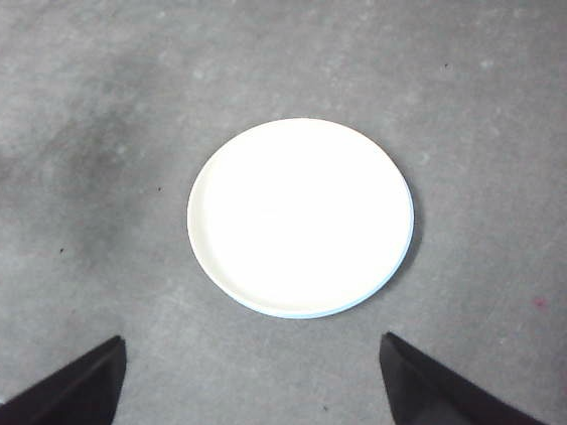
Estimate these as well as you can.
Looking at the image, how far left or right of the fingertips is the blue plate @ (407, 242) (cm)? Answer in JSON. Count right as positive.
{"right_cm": 13.4}
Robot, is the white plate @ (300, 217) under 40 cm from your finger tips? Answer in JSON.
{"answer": true}
